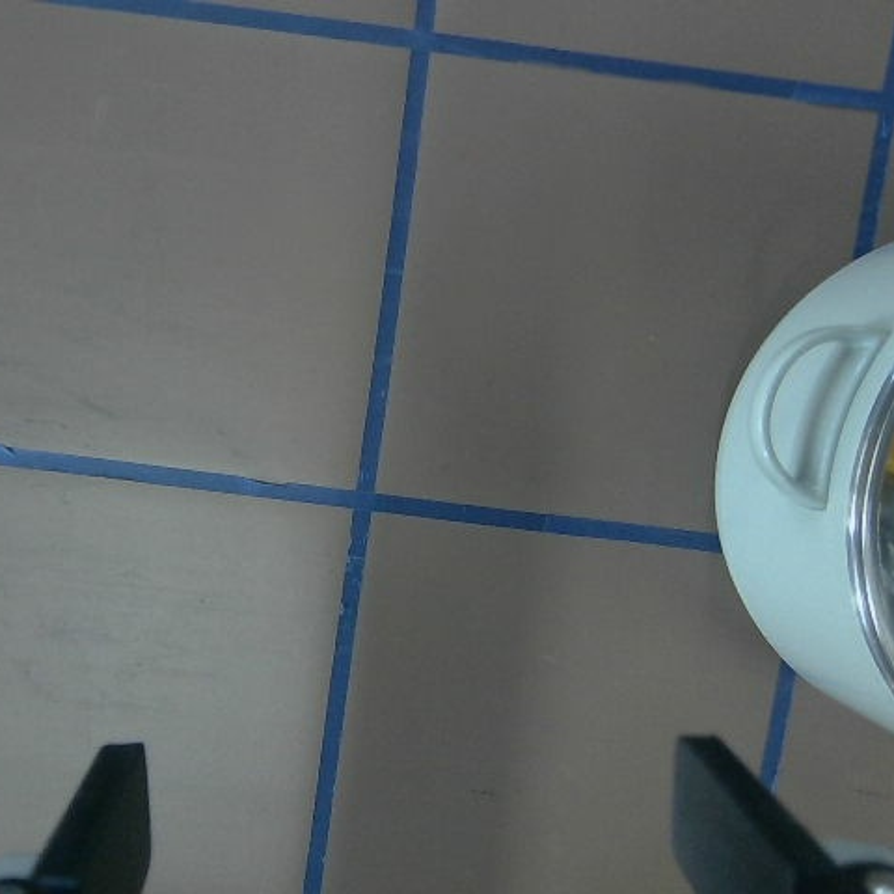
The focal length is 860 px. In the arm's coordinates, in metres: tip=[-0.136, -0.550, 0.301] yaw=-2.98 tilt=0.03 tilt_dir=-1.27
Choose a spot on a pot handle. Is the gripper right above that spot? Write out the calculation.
Pot handle: pixel (842, 377)
Spot straight below the gripper: (362, 516)
Offset right in the image ≈ 0.192 m
Offset up in the image ≈ 0.071 m
Image right, in the arm's axes = (cos(yaw), sin(yaw)) = (cos(-2.98), sin(-2.98)) = (-0.987, -0.161)
Image up, in the arm's axes = (-sin(yaw), cos(yaw)) = (0.161, -0.987)
Move = offset right × image right + offset up × image up = 0.192 × (-0.987, -0.161) + 0.071 × (0.161, -0.987) = (-0.178, -0.101) m
Target = tip + move = (-0.136, -0.550) + (-0.178, -0.101) = (-0.314, -0.651) m
Length of the move = √((-0.178)² + (-0.101)²) = 0.205 m
Lined up (within 0.02 m)? 0.205 ≥ 0.02, so no
